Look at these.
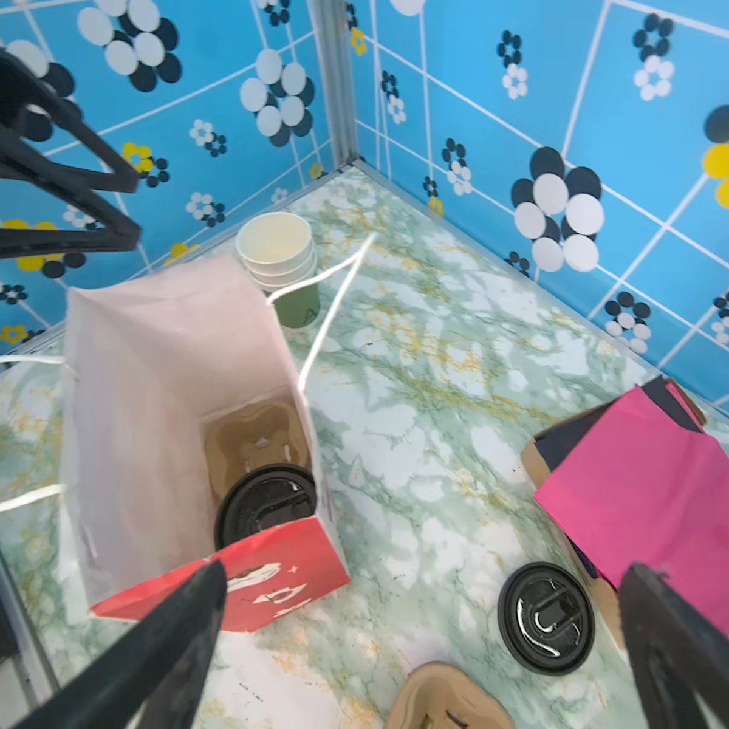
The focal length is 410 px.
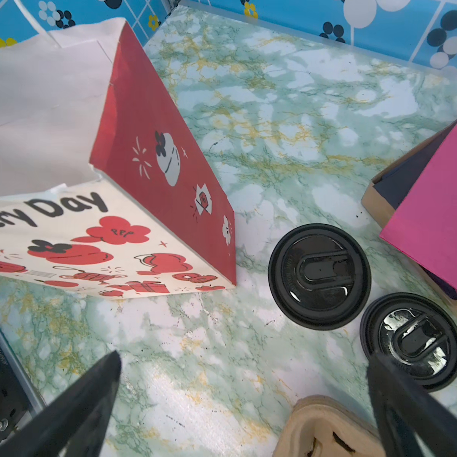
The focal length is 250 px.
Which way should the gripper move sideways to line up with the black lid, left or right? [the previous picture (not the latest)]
Right.
